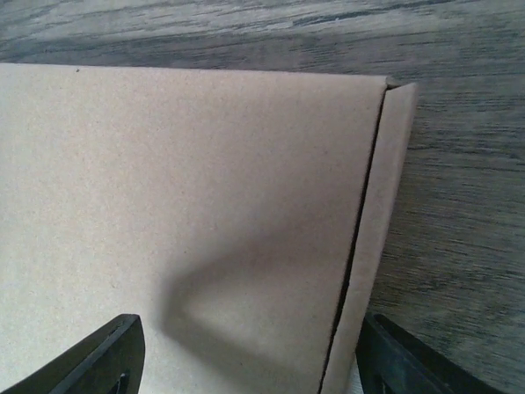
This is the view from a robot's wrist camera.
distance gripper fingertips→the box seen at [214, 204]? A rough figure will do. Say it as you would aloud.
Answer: Four centimetres
